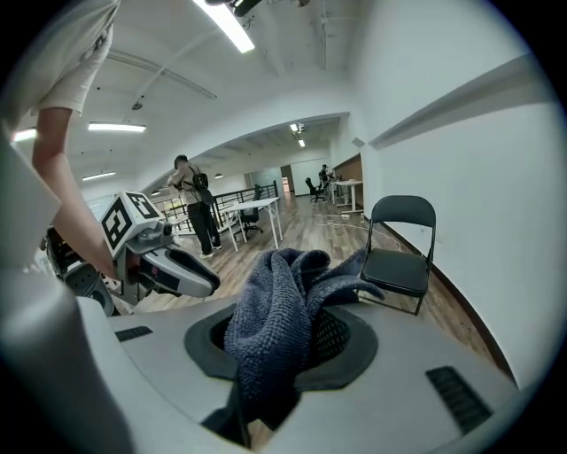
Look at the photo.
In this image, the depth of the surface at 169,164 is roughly 127.7in.
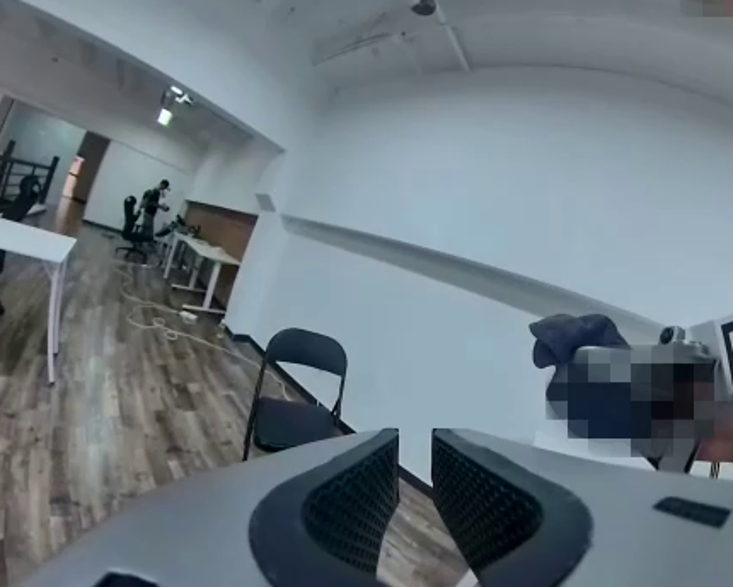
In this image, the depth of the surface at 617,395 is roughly 5.5in.
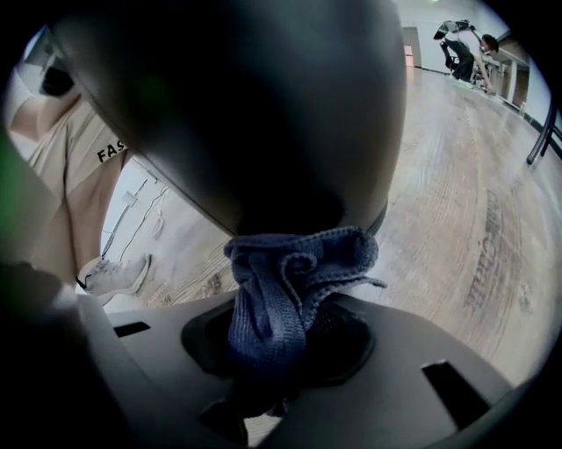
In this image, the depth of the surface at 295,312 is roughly 2.5in.
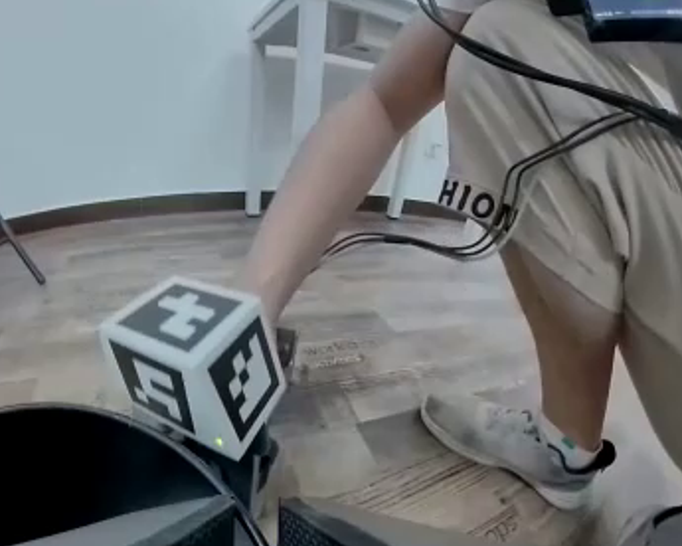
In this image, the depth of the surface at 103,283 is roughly 24.6in.
